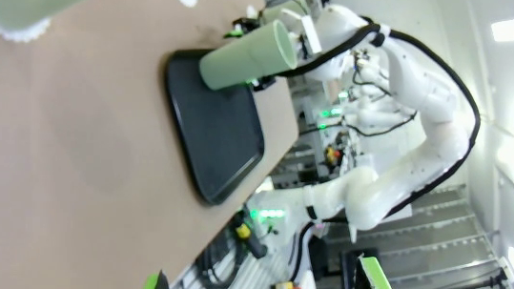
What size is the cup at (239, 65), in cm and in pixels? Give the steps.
Actual size ≈ 17.1 cm
Edge pixels: (206, 82), (290, 41)
Size in the image = √((290 - 206)² + (82 - 41)²) = 93 px
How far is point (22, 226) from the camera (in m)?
0.262
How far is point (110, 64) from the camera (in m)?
0.405
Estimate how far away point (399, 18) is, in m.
3.966
